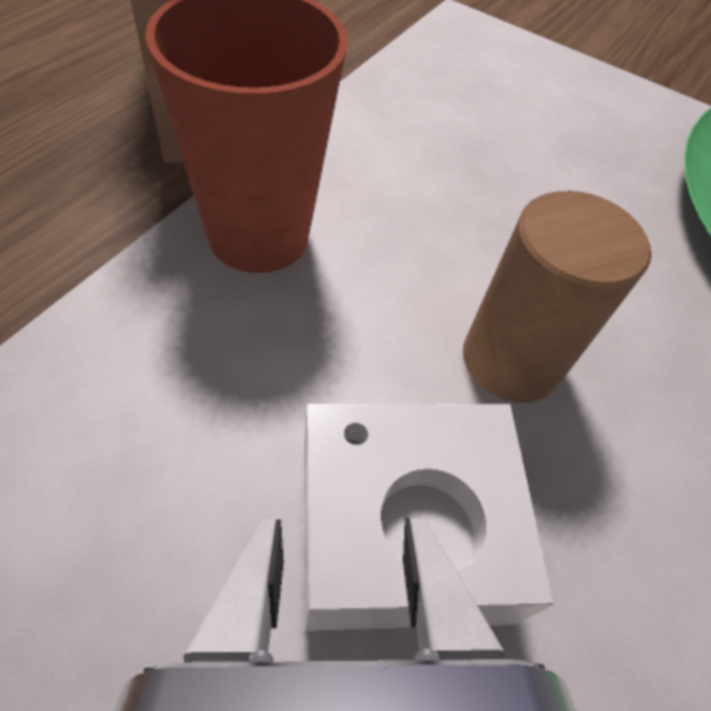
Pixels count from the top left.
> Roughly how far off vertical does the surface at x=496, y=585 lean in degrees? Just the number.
90
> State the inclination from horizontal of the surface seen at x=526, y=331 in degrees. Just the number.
90
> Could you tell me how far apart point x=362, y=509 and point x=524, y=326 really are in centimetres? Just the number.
9
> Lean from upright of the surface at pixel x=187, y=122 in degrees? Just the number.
7
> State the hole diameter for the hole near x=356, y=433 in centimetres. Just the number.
1
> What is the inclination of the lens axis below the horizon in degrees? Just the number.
56
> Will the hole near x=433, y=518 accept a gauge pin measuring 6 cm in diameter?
Nope.
